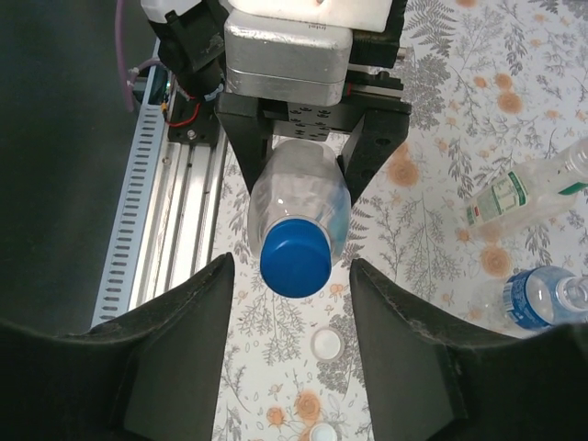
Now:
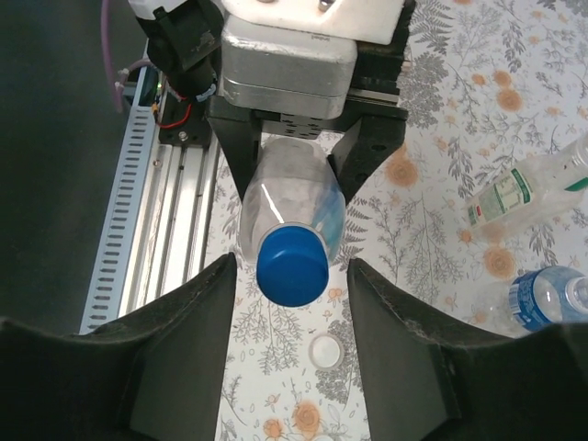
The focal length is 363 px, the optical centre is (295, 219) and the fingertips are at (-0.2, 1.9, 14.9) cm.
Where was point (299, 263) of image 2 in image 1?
[302, 254]
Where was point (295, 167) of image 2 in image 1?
[303, 165]
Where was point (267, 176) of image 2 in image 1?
[275, 173]
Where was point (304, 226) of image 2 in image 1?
[308, 219]
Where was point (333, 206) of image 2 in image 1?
[339, 202]
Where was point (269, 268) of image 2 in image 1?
[273, 259]
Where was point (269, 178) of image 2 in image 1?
[277, 175]
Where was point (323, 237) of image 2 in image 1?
[327, 230]
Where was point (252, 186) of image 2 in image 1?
[259, 182]
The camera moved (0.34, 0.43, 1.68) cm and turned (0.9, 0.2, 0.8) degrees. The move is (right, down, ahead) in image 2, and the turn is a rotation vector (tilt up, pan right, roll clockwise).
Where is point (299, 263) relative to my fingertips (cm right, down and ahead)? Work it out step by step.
Match in image 1: (302, 254)
Lens distortion: small
Corrected for the turn = (302, 254) rotated by (-0.9, -0.2, -0.8) degrees = (301, 260)
Disparity in y = 260 - 263 = -3 px, too small to triangulate
Estimated depth ~ 14.4 cm
Right of the camera = (x - centre x) * depth / focal length = (299 - 295) * 14.4 / 363 = 0.2 cm
Down from the camera = (y - centre y) * depth / focal length = (263 - 219) * 14.4 / 363 = 1.7 cm
From the fingertips = (right, down, depth) - fingertips = (0.2, 1.7, 14.4) - (-0.2, 1.9, 14.9) = (0.4, -0.2, -0.5) cm
Between the fingers? yes
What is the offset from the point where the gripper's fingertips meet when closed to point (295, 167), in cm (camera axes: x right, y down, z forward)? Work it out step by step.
Match in image 1: (303, 165)
Lens distortion: small
Corrected for the turn = (303, 165) rotated by (-0.9, -0.2, -0.8) degrees = (301, 171)
Disparity in x = 301 - 295 = 6 px, too small to triangulate
Estimated depth ~ 19.8 cm
Right of the camera = (x - centre x) * depth / focal length = (295 - 295) * 19.8 / 363 = 0.0 cm
Down from the camera = (y - centre y) * depth / focal length = (167 - 219) * 19.8 / 363 = -2.8 cm
From the fingertips = (right, down, depth) - fingertips = (0.0, -2.8, 19.8) - (-0.2, 1.9, 14.9) = (0.2, -4.7, 4.9) cm
Between the fingers? no
